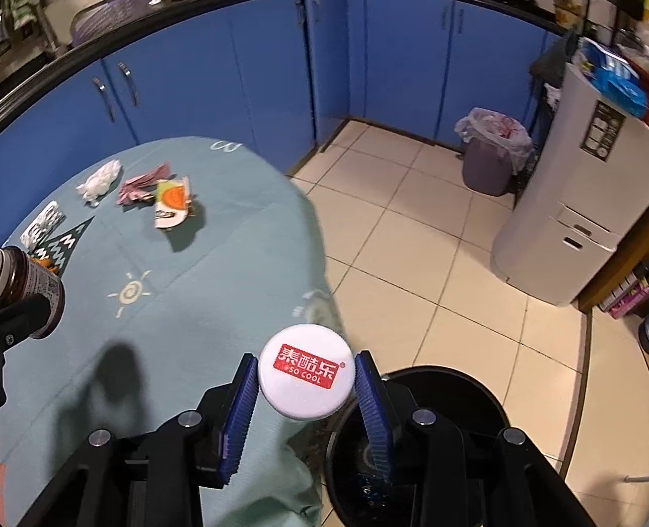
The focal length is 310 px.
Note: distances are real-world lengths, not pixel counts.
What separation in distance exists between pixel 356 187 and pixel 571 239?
0.809 metres

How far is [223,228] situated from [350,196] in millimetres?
942

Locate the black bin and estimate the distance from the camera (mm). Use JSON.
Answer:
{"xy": [457, 407], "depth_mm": 355}

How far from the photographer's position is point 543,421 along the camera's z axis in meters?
0.638

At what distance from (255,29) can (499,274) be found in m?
1.085

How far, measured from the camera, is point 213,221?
277 millimetres

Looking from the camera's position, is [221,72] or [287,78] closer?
[221,72]

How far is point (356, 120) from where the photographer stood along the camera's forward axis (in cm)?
150.3

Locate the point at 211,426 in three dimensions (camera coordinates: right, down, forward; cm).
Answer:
(-3.0, 4.3, 7.0)

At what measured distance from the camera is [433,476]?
0.170 feet

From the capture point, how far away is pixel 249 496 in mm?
149

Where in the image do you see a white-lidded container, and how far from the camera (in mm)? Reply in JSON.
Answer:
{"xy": [305, 376], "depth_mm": 112}

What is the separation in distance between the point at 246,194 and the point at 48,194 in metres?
0.461

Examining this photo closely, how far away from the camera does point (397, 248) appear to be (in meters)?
1.009

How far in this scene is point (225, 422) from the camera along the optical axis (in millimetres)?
72

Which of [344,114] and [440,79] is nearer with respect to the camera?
[440,79]

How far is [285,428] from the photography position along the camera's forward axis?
17.5 cm

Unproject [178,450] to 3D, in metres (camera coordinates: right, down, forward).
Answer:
(-0.034, 0.043, 0.057)

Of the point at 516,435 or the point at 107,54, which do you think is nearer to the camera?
the point at 516,435
